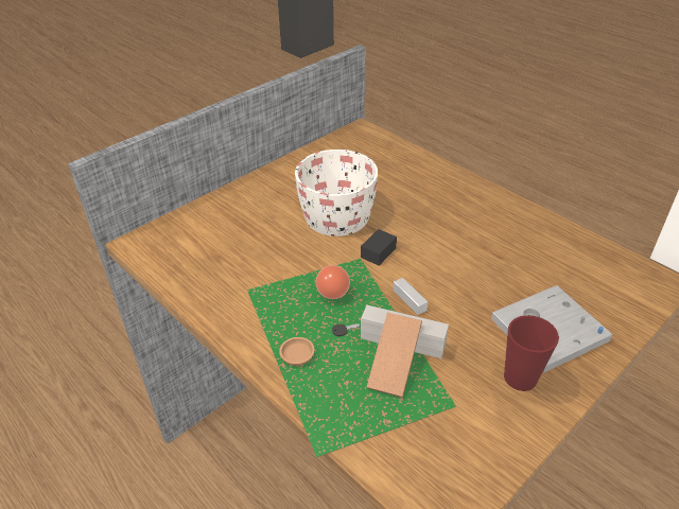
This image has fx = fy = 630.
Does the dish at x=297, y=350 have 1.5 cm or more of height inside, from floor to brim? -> nope
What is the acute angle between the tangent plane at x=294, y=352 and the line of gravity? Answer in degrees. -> 90 degrees
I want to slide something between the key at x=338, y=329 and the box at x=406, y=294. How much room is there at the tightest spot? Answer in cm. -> 9.3 cm
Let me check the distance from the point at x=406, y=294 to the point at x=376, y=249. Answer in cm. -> 11.5 cm
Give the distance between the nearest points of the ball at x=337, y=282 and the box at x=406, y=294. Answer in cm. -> 7.4 cm
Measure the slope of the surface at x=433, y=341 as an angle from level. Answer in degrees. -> 89 degrees
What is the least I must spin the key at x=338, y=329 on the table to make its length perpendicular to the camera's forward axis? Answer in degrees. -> 18 degrees
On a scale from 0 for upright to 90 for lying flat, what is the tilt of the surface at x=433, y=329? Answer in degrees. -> 89 degrees
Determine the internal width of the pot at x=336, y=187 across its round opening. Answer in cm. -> 14.4 cm
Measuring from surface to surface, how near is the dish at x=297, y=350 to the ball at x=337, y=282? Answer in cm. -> 8.8 cm
